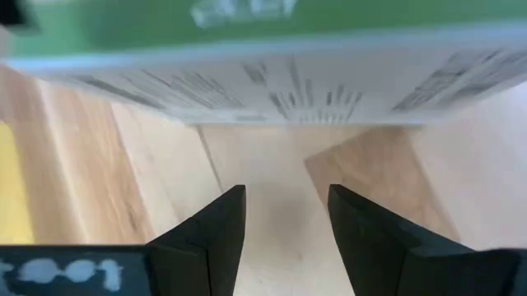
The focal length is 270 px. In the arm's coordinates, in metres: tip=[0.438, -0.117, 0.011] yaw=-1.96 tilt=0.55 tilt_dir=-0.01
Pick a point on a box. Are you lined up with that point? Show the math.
Box: at (297, 62)
Spot straight below the gripper: (295, 196)
Offset right in the image ≈ 0.009 m
Offset up in the image ≈ 0.028 m
Image right, in the arm's axes = (cos(yaw), sin(yaw)) = (cos(-1.96), sin(-1.96)) = (-0.379, -0.925)
Image up, in the arm's axes = (-sin(yaw), cos(yaw)) = (0.925, -0.379)
Move = offset right × image right + offset up × image up = 0.009 × (-0.379, -0.925) + 0.028 × (0.925, -0.379) = (0.022, -0.019) m
Goal = tip + move = (0.438, -0.117) + (0.022, -0.019) = (0.460, -0.136) m
Distance to move = √(0.022² + (-0.019)²) = 0.029 m
Lined up (within 0.02 m)? 0.029 ≥ 0.02, so no
